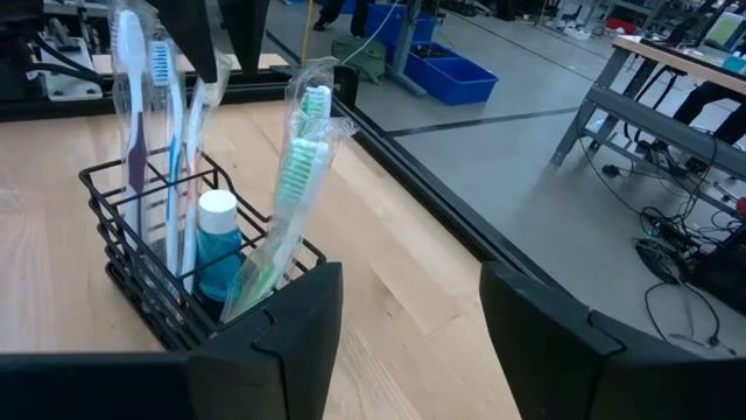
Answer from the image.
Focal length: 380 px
Input: For alignment with the teal toothpaste tube located at [216, 251], what lateral step should the arm take? (in cm) A rough figure will do. Reply in plain English.
Output: For the fingers to line up with the teal toothpaste tube located at [216, 251], the hand should shift 12 cm to the left.
Input: If you want to line up with the wrapped green-headed brush located at [298, 152], is it a left or a right move? Reply in plain English.
Output: The lateral correction needed for the wrapped green-headed brush located at [298, 152] is to the left.
Input: What advance is still needed to bring the fingertips level with the teal toothpaste tube located at [216, 251]? (in cm) A rough figure will do. Reply in plain English.
Output: The forward offset of the teal toothpaste tube located at [216, 251] from the gripper's fingertips along the gripper's axis is 13 cm.
